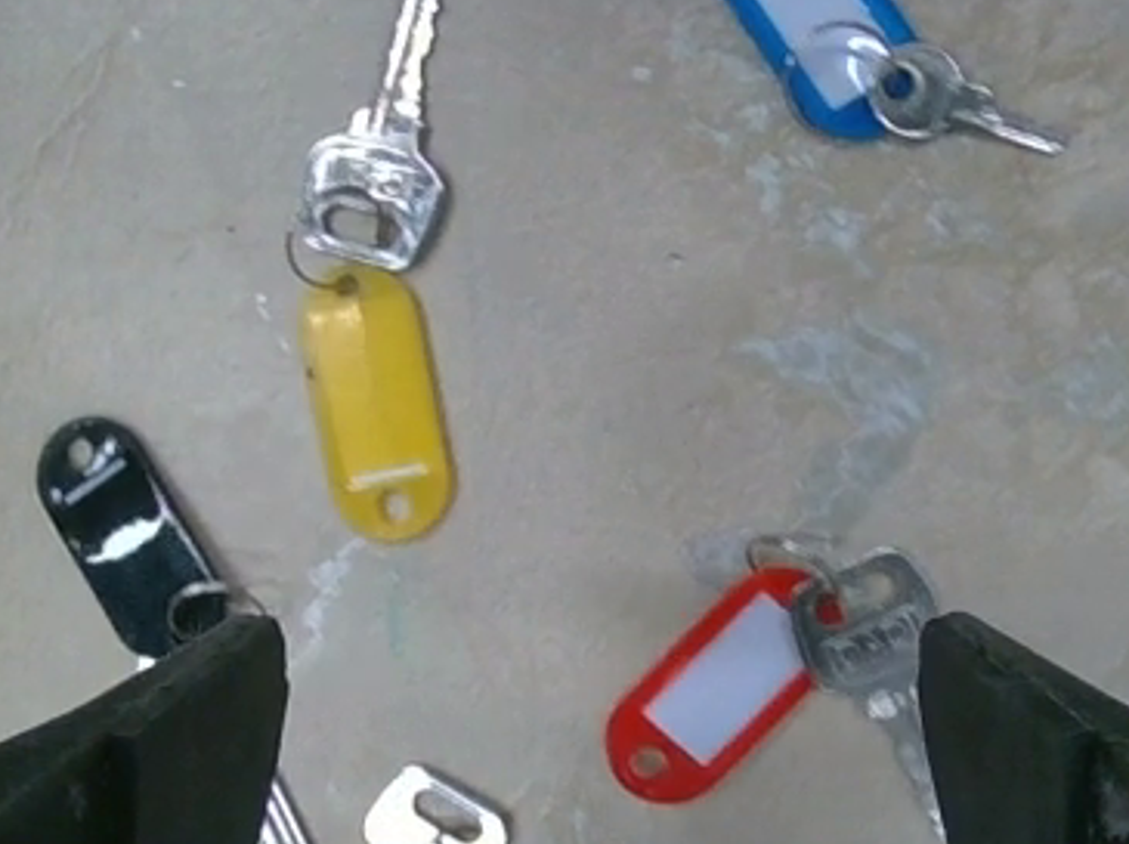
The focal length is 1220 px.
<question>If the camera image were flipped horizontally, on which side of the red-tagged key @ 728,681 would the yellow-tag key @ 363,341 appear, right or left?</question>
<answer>Right.</answer>
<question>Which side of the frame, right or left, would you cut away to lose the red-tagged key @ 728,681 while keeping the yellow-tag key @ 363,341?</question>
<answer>Right.</answer>
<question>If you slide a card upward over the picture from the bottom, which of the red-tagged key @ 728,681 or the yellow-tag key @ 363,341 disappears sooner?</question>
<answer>The red-tagged key.</answer>
